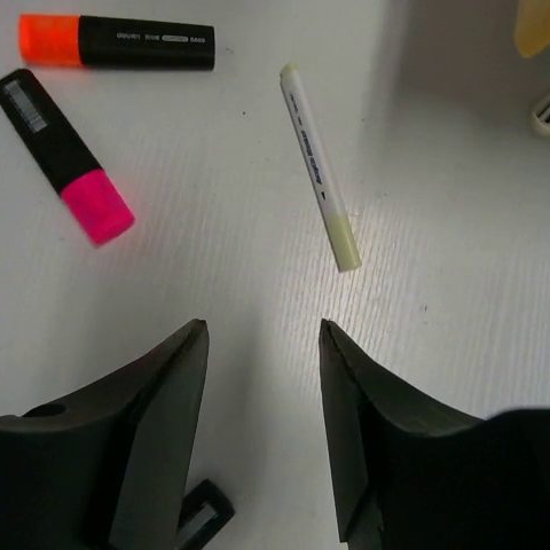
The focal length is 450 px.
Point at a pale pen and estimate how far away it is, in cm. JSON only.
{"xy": [317, 160], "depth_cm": 25.5}
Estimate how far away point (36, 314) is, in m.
0.24
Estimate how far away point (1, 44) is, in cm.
25.4
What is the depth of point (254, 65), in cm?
26.2
